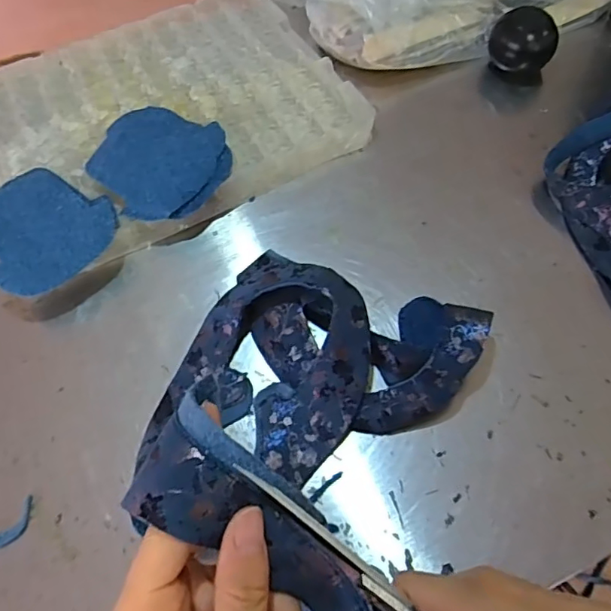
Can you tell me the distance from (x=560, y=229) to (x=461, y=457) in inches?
10.59

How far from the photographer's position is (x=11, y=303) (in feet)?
1.831

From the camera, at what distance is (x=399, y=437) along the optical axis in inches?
18.11

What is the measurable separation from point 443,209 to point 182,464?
1.451ft

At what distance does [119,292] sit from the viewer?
54.8cm

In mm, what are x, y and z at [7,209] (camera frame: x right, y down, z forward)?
(-328, -107, 563)

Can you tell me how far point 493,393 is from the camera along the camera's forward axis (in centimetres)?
47.1

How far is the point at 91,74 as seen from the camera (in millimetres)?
693

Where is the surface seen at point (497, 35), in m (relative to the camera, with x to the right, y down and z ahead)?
(0.248, -0.349, 0.633)

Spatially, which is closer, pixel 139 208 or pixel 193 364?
pixel 193 364

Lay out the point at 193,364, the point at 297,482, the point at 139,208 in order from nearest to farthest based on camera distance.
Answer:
the point at 297,482, the point at 193,364, the point at 139,208

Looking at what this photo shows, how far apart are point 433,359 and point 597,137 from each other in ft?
1.100

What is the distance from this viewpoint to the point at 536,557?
1.350ft

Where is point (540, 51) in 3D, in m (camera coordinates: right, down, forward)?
(0.301, -0.325, 0.627)

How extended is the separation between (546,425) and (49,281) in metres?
0.478

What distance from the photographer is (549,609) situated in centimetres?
24.6

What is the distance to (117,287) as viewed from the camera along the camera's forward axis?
0.551 m

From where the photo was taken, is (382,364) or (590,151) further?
(590,151)

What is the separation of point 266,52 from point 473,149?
0.315m

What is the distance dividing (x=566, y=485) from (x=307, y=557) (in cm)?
30.9

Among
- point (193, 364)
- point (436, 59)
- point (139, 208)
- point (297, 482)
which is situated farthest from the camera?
point (436, 59)

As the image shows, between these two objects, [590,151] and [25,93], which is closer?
[590,151]

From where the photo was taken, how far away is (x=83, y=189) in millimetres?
591
